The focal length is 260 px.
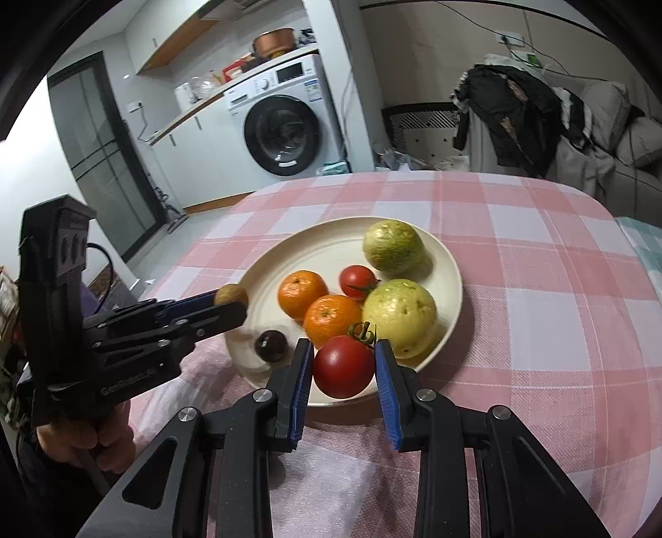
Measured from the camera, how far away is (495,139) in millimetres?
676

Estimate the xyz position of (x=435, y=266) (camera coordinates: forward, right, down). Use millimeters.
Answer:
(210, 81, -18)

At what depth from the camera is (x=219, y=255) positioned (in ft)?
1.124

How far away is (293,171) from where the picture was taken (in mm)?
1295

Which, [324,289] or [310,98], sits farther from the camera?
[310,98]

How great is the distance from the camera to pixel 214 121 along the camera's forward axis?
4.343 ft

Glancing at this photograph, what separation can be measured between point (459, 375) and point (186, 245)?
6.565ft

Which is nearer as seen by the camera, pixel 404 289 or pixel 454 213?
pixel 404 289

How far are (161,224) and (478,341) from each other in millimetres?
2738

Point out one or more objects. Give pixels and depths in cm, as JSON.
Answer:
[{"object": "brown round fruit", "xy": [231, 295], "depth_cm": 17.3}, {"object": "washing machine", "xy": [285, 124], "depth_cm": 126.6}, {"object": "red tomato", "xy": [358, 279], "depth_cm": 20.1}, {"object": "cream plate", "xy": [331, 244], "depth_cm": 27.6}, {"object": "small dark fruit", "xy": [271, 344], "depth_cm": 17.9}]

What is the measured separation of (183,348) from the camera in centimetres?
11.3

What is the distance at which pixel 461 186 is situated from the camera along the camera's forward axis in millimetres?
328

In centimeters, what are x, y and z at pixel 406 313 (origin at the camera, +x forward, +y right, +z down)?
(14.1, 3.7, 1.5)

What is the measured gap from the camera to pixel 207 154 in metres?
1.572

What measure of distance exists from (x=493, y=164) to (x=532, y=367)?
935 millimetres

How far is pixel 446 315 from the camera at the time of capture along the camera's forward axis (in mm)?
167

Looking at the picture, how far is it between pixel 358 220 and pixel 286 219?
5.72 inches

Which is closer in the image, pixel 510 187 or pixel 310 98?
pixel 510 187
